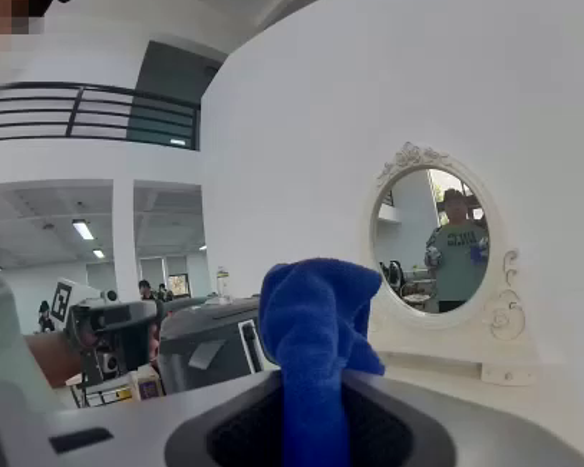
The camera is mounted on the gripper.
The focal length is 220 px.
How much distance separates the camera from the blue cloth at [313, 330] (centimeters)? 7.6 centimeters.
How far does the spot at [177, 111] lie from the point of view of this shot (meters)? 2.910 meters.
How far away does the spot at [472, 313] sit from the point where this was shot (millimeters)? 573 millimeters.
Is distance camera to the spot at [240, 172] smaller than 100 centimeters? No.
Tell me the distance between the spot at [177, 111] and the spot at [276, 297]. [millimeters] 3781 millimeters.
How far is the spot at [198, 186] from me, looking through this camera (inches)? 109.3 inches.
